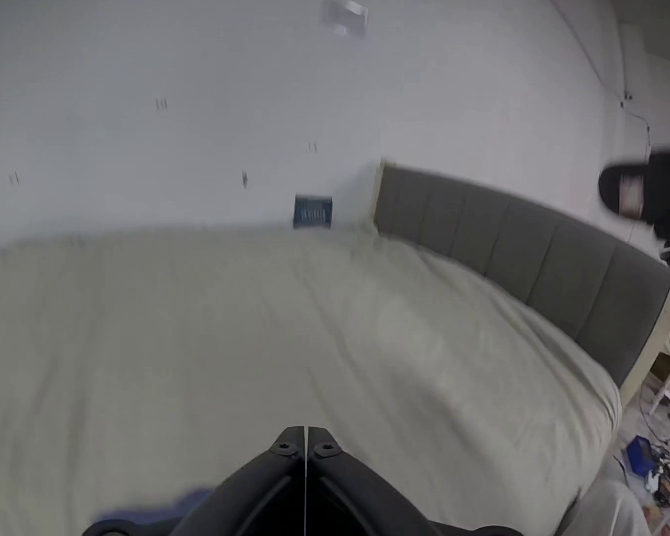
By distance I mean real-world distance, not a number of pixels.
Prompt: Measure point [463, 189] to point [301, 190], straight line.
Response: Roughly 25.4 inches.

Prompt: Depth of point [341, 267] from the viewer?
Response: Roughly 28.6 inches.

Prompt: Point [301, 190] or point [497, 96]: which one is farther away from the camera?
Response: Point [497, 96].

